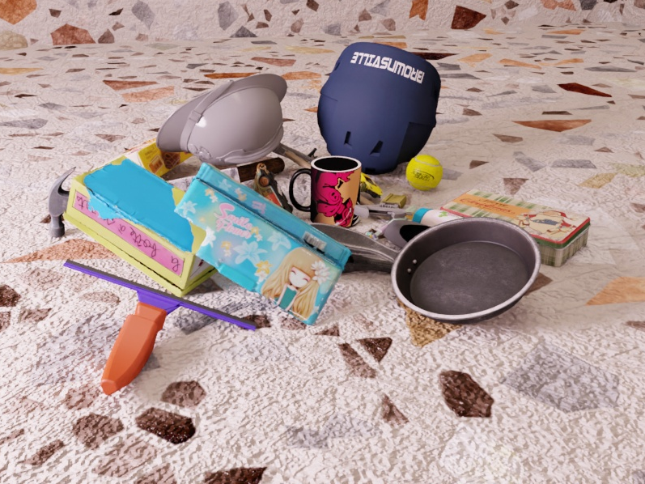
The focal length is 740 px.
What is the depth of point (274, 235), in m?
0.922
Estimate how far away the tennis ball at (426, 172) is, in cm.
135.7
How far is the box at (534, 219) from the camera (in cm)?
115.1
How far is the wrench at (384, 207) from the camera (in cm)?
118.4
